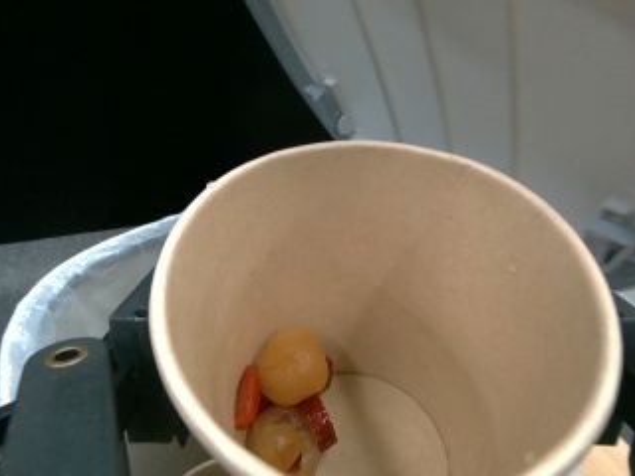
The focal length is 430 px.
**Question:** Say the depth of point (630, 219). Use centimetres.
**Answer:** 12.7 centimetres

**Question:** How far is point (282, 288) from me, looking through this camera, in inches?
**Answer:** 4.7 inches

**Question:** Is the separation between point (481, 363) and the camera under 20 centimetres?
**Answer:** Yep

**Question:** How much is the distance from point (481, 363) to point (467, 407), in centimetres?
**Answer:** 1.6 centimetres

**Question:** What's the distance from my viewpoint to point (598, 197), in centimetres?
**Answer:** 13.4 centimetres

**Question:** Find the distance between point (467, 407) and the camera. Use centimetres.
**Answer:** 11.1 centimetres

